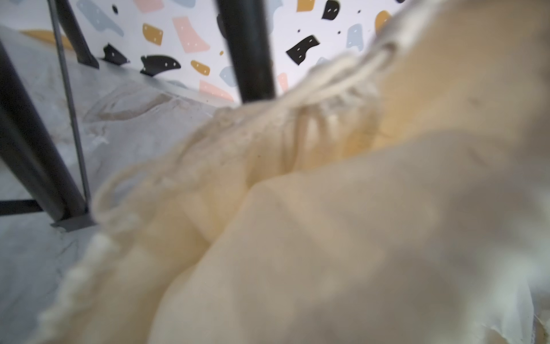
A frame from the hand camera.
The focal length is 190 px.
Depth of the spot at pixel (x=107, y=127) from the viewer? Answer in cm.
It's about 19cm away.
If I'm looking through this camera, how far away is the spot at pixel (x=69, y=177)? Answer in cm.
Depth: 11cm.
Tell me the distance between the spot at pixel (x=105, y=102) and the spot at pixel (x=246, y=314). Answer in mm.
I get 238mm.
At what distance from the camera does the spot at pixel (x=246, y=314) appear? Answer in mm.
83mm or so.
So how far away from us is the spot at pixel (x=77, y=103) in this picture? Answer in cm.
It's about 19cm away.
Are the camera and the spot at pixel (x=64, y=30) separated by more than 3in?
Yes.
